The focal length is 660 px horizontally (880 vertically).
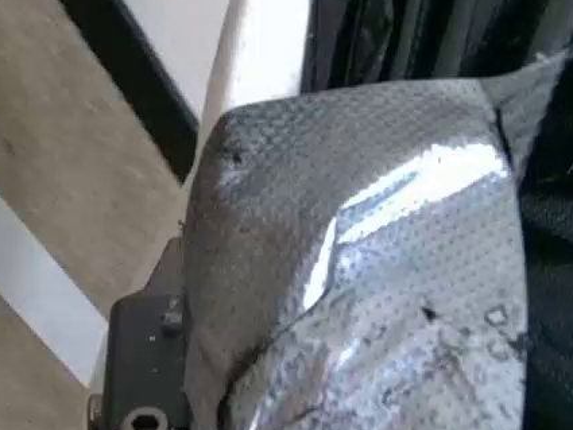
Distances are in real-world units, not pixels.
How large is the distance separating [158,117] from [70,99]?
0.09m

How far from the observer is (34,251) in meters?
0.50

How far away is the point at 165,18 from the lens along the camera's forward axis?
1.844ft

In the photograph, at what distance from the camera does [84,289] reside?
0.54m

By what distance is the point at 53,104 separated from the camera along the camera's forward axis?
21.10 inches

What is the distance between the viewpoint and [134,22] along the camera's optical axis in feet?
1.86

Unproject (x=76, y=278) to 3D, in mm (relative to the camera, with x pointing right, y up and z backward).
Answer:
(-176, -40, -534)

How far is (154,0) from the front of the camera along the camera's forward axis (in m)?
0.55

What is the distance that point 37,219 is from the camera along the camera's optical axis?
1.661 feet

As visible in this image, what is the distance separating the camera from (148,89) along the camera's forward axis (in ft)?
1.97

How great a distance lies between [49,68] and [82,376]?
198mm

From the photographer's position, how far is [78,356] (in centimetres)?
52.4

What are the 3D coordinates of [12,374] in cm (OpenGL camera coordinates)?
(-20.6, -9.1, -46.9)

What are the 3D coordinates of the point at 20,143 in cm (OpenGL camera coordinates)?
(-21.2, 4.3, -50.2)
